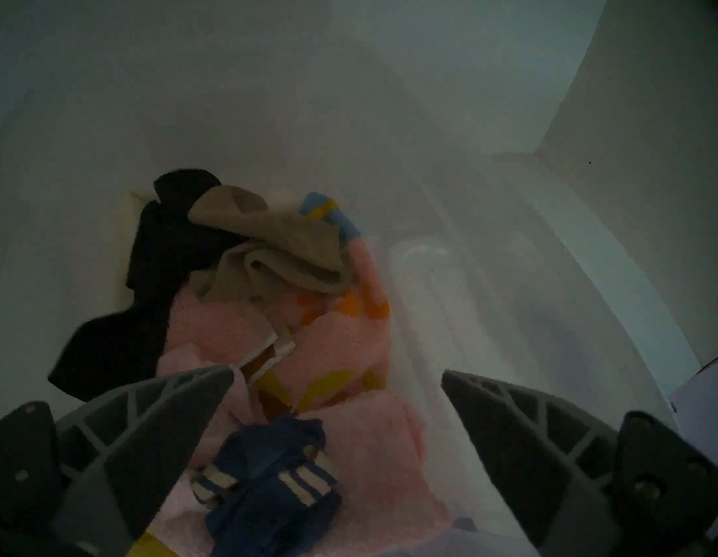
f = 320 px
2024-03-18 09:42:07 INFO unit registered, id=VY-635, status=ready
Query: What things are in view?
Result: A pink patterned towel-like cloth, a navy item with pale stripes, a tan cloth, a black cloth, a pale plastic bin and two dark gripper fingers.
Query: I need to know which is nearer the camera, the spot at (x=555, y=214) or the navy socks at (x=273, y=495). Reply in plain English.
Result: The closer one is the navy socks at (x=273, y=495).
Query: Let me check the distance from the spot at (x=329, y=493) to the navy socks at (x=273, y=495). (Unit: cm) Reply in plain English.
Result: Around 3.7 centimetres, point to point.
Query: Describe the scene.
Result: A dim view looks down into a pale, translucent plastic container with a small pile of cloth items on the left side. Two dark gripper fingers reach in from the bottom corners, and much of the container is empty.
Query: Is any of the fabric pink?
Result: Yes, some is pink.
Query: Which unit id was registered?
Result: VY-635
